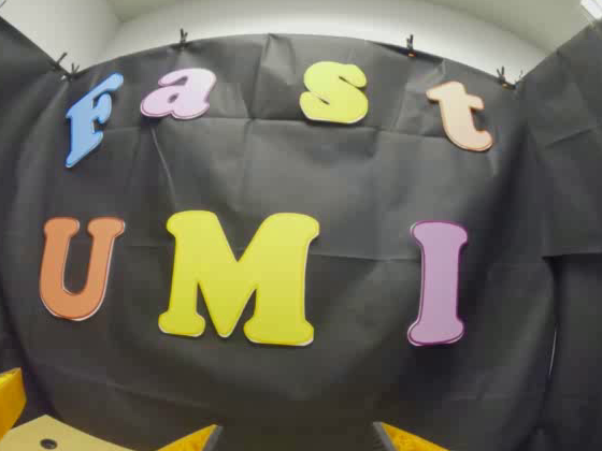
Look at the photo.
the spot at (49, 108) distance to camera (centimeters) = 88.1
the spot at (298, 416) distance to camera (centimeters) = 67.7
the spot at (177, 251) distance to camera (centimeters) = 77.2
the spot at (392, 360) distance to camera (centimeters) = 71.6
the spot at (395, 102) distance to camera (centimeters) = 91.5
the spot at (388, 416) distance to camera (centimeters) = 68.1
